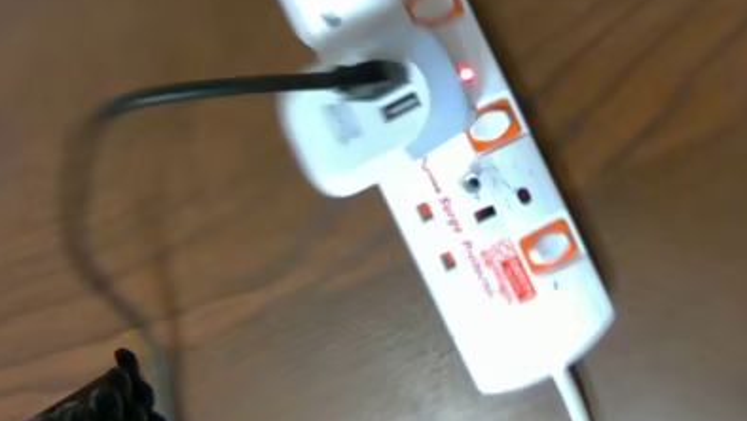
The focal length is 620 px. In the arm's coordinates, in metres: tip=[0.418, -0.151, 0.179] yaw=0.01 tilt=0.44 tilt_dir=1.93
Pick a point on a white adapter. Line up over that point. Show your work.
White adapter: pixel (433, 141)
Spot straight below the gripper: (506, 251)
Offset right in the image ≈ -0.026 m
Offset up in the image ≈ 0.044 m
Image right, in the arm's axes = (cos(yaw), sin(yaw)) = (cos(0.01), sin(0.01)) = (1.000, 0.010)
Image up, in the arm's axes = (-sin(yaw), cos(yaw)) = (-0.010, 1.000)
Move = offset right · image right + offset up · image up = -0.026 · (1.000, 0.010) + 0.044 · (-0.010, 1.000) = (-0.026, 0.044) m
Target = tip + move = (0.418, -0.151) + (-0.026, 0.044) = (0.392, -0.107) m
Length of the move = √((-0.026)² + 0.044²) = 0.051 m
Lined up before moving (within 0.02 m)? 0.051 ≥ 0.02, so no
